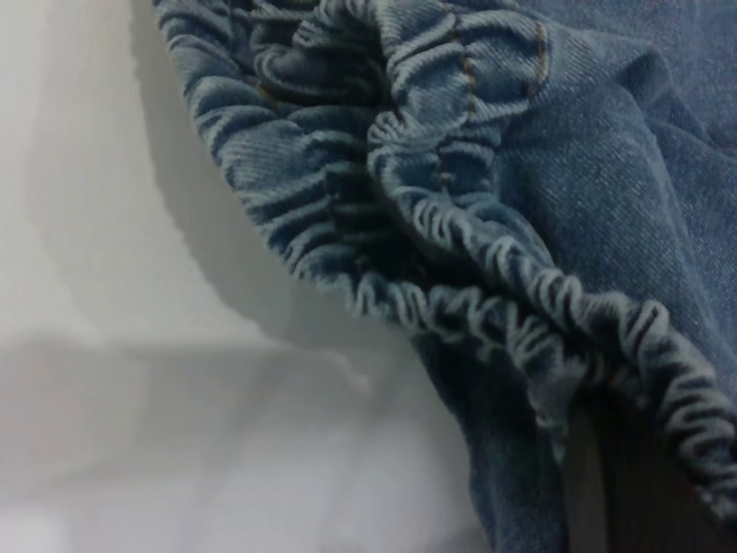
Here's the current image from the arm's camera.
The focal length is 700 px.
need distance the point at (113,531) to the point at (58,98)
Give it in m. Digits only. 0.090
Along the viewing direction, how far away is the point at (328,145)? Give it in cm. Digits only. 14.8
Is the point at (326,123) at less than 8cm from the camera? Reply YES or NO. NO
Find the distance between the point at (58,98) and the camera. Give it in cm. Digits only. 15.1
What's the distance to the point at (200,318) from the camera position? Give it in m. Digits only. 0.154
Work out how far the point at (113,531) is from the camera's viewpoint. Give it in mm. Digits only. 140
